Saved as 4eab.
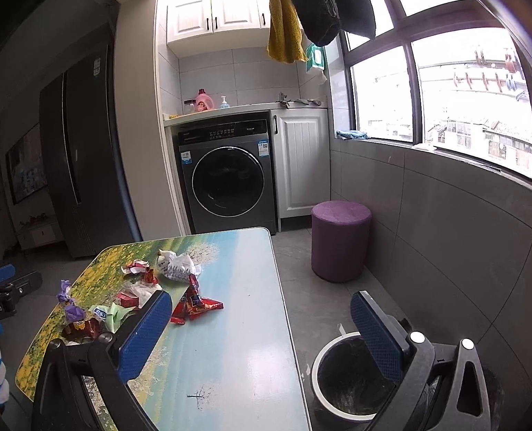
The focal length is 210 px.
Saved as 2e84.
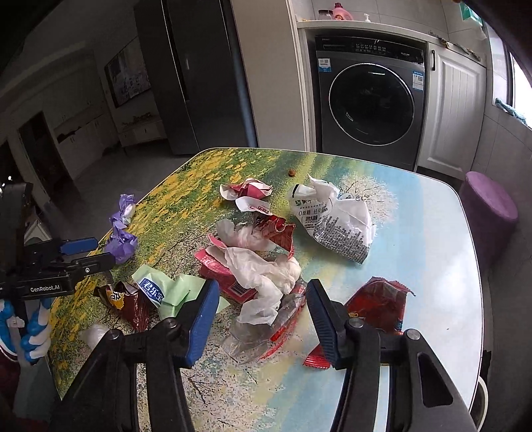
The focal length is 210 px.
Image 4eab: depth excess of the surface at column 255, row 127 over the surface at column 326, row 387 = 86 centimeters
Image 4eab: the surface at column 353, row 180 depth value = 118 centimeters
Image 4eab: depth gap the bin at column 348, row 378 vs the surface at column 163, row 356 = 23 centimeters
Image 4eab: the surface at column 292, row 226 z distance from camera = 169 centimeters
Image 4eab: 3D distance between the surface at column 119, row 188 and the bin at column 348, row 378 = 164 centimeters
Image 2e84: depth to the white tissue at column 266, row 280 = 15 centimeters
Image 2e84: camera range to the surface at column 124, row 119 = 239 centimeters
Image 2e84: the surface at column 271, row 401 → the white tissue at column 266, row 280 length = 10 centimeters
